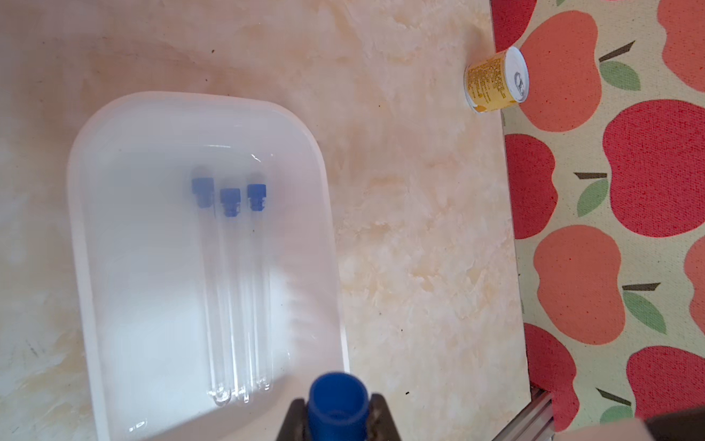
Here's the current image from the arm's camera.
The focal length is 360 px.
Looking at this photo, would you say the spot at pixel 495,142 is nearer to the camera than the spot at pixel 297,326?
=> No
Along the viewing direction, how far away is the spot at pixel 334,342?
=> 28.0 cm.
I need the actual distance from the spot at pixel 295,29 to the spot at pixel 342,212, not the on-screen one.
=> About 17.5 cm.
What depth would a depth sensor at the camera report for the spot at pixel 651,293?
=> 57.9 cm from the camera.
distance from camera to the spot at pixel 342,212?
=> Estimated at 37.3 cm.
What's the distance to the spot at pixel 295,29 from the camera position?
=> It's about 34.4 cm away.
